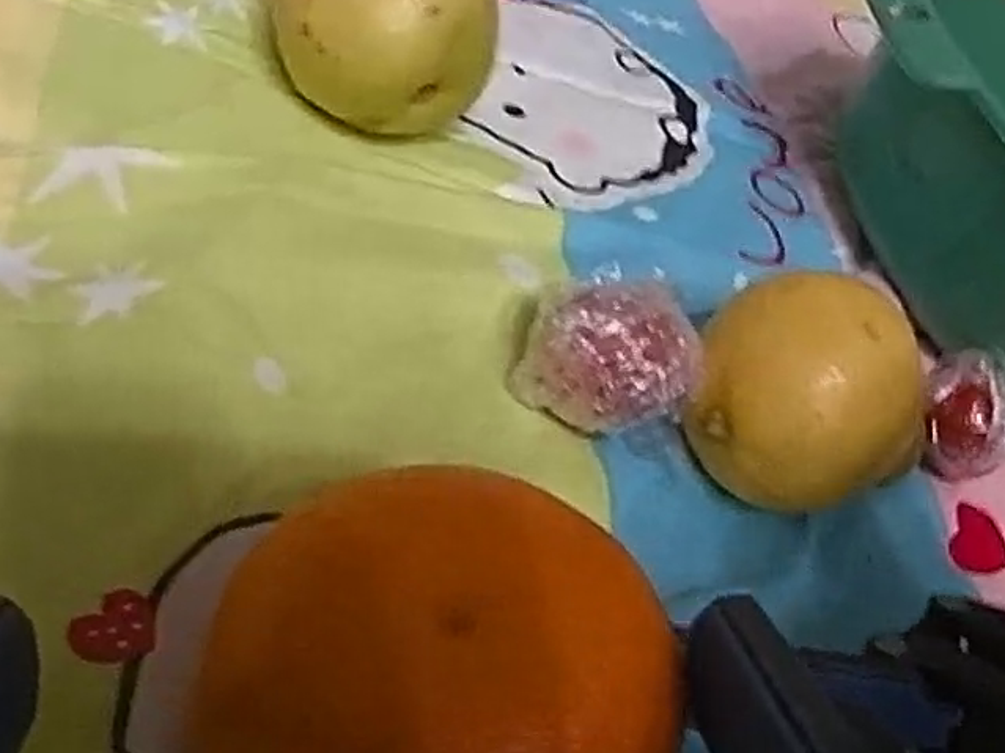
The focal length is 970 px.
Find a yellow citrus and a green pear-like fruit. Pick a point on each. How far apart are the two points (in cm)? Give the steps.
Yellow citrus: pixel (806, 385), depth ~ 17.7 cm
Green pear-like fruit: pixel (384, 19), depth ~ 20.6 cm
Difference across the image ~ 11.6 cm
Depth difference = 20.6 - 17.7 = 2.9 cm
Total distance = sqrt(difference across the image**2 + depth difference**2) = sqrt(11.6**2 + 2.9**2) = 12.0 cm
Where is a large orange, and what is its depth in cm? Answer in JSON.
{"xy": [436, 694], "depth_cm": 9.9}
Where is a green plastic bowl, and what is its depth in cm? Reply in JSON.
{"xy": [971, 236], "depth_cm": 24.7}
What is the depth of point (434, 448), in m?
0.179
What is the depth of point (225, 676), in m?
0.107
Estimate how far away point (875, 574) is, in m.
0.203
